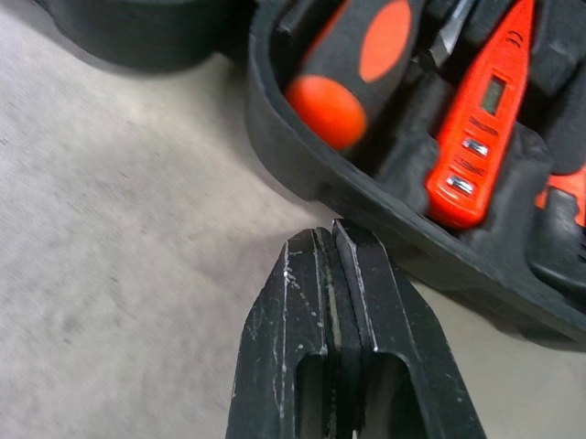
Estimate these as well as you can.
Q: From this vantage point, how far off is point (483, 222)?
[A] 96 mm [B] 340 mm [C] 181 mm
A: [A] 96 mm
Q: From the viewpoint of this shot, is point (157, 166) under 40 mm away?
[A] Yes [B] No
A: [B] No
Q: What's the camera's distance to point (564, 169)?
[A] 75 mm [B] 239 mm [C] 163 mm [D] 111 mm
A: [D] 111 mm
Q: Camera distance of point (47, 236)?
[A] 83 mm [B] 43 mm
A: [A] 83 mm
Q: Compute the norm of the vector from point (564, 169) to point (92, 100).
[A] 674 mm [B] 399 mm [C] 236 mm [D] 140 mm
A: [D] 140 mm
